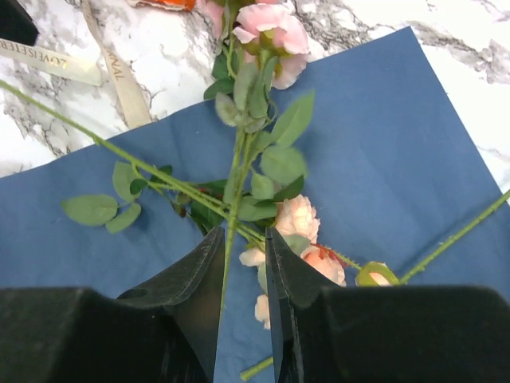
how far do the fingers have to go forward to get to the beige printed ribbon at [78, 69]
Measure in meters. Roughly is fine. About 0.26 m.
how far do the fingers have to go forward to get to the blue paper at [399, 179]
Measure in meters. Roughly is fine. About 0.11 m.
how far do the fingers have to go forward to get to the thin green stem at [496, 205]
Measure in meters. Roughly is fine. About 0.08 m.
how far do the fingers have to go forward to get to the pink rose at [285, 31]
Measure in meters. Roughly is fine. About 0.20 m.
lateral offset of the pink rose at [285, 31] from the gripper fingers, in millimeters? 33 mm right.
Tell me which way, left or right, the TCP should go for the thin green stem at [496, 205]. Right.
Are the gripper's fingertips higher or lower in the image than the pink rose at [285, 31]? Lower.
